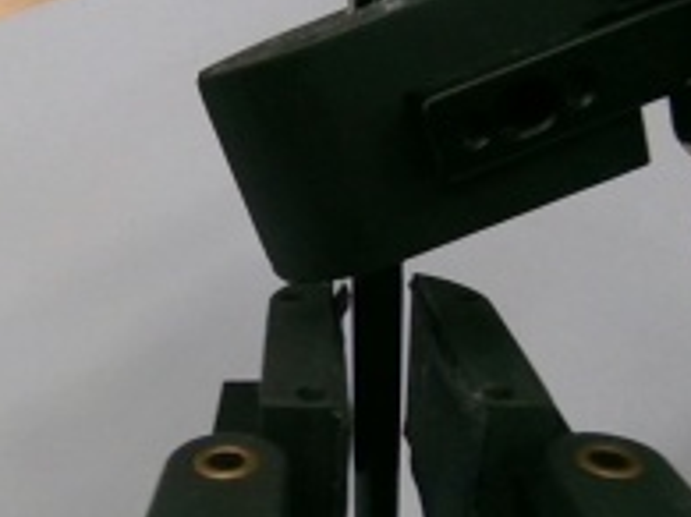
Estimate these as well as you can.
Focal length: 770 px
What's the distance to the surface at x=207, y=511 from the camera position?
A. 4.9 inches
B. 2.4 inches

B. 2.4 inches

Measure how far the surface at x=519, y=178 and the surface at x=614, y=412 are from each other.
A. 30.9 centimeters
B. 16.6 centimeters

B. 16.6 centimeters

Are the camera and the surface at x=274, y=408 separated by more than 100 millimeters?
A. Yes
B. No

B. No

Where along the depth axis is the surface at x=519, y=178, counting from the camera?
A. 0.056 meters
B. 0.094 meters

B. 0.094 meters

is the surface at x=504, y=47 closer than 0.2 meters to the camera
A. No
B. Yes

B. Yes

